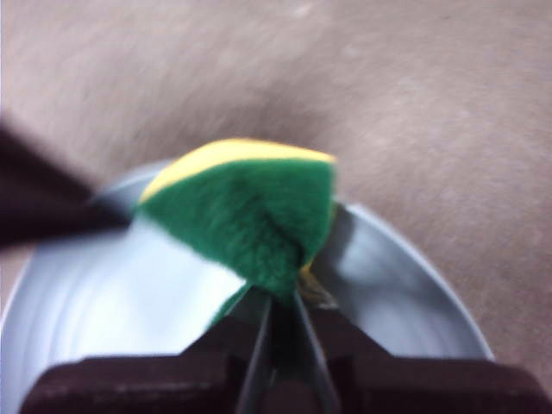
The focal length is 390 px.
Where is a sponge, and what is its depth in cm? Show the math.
Pixel: (246, 202)
Endpoints: (179, 159), (323, 242)
Span in the image = √((323 - 179)² + (242 - 159)²) = 166 px
Real span ≈ 5.6 cm
Depth = focal length × real span / span in the image = 390 × 5.6 / 166 = 13.2 cm
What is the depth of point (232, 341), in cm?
8.5
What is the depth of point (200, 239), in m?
0.12
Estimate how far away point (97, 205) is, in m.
0.17
